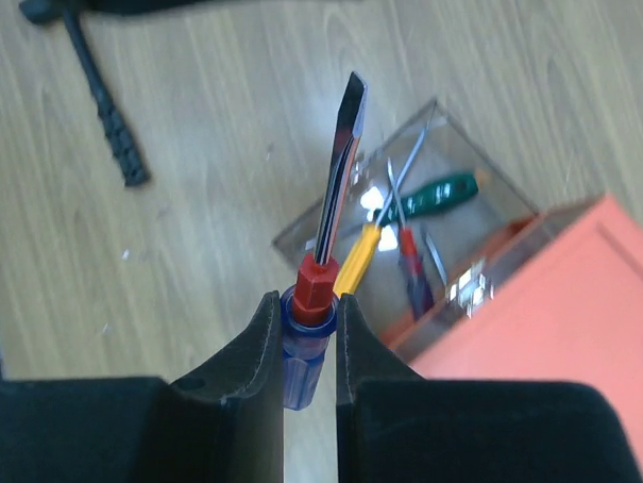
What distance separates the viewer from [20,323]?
39.9 cm

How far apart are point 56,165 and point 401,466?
462 mm

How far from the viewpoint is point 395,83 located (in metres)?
0.37

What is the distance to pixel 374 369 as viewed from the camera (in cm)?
8.2

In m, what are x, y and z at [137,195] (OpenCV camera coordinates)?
(-0.171, -0.043, 0.392)

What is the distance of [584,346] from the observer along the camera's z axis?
0.21 m

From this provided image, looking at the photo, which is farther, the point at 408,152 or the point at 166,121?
the point at 166,121

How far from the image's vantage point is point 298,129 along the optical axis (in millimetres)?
378

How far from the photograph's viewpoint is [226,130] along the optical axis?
385 mm

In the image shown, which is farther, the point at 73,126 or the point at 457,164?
the point at 73,126

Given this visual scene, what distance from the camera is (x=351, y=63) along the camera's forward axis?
14.80 inches

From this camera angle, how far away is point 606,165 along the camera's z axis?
0.35 m

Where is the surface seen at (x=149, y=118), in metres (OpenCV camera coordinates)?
(-0.161, -0.115, 0.394)

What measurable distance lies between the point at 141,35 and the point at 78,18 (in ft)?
0.21

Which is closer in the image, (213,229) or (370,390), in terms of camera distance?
(370,390)

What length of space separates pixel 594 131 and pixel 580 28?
3.59 inches

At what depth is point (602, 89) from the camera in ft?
1.15

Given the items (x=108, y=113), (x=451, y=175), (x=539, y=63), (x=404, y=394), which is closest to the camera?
(x=404, y=394)

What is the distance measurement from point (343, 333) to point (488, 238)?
0.29 meters

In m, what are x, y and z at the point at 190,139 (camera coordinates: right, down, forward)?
(-0.121, -0.094, 0.389)

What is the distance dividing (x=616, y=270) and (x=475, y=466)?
22.7 centimetres

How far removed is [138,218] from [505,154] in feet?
1.10

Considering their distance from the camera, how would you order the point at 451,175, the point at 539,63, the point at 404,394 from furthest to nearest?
the point at 539,63, the point at 451,175, the point at 404,394
